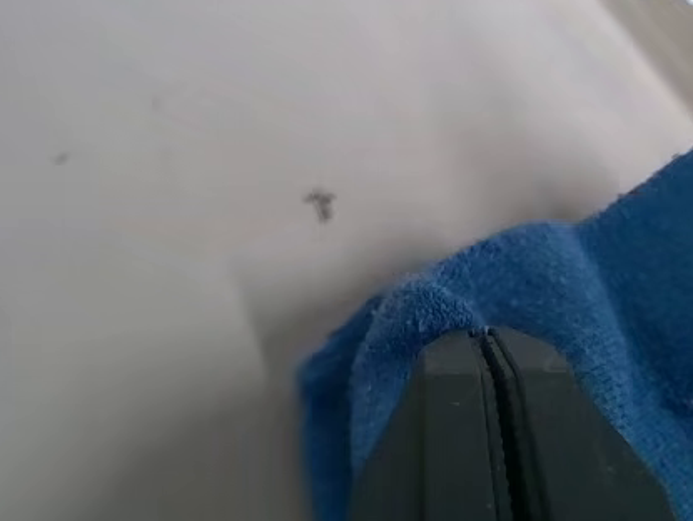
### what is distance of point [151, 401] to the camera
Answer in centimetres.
9.8 cm

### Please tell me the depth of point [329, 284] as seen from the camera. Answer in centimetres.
12.8 cm

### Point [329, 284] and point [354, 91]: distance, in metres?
0.062 m

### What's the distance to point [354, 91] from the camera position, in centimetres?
16.8 cm

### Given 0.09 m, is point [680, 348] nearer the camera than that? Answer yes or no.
no

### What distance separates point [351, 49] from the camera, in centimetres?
17.8 cm

